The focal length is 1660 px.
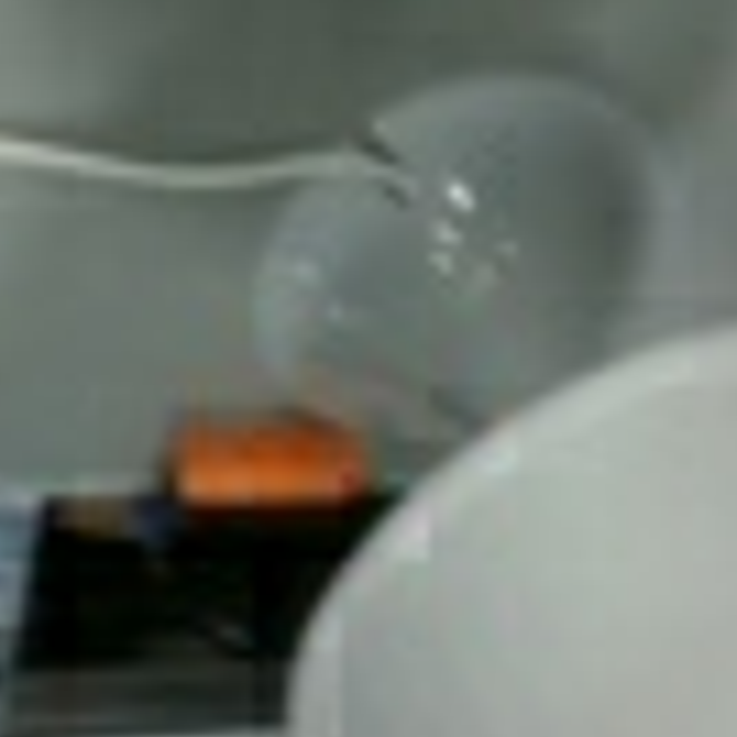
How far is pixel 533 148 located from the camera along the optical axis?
0.469 m

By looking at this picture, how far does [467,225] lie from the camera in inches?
18.66

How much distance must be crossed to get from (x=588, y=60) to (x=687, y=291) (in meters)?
0.100

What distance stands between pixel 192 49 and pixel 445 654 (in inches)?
7.06

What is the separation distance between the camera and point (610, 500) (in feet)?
1.022

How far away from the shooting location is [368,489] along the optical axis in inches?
20.75

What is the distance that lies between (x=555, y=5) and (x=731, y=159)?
0.086 metres

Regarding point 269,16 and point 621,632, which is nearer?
point 621,632

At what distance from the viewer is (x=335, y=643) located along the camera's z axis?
34.1cm

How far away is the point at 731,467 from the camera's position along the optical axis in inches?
12.18

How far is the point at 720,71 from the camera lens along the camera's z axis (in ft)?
1.571

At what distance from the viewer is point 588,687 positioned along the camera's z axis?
295mm

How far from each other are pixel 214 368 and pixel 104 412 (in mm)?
35

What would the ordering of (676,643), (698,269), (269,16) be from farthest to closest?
(698,269) > (269,16) > (676,643)

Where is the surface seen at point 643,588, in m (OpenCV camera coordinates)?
(0.050, 0.040, 0.300)

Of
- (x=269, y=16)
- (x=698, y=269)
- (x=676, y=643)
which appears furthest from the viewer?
(x=698, y=269)

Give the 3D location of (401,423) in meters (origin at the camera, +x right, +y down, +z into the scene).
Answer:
(0.010, 0.017, 0.512)

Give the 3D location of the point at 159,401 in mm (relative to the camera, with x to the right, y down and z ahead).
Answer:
(-61, 10, 489)

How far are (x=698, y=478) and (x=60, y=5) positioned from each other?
0.195 metres

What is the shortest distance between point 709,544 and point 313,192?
0.189m

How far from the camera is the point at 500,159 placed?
0.467m

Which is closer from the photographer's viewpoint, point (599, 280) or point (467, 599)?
point (467, 599)

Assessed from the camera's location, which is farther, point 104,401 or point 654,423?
point 104,401
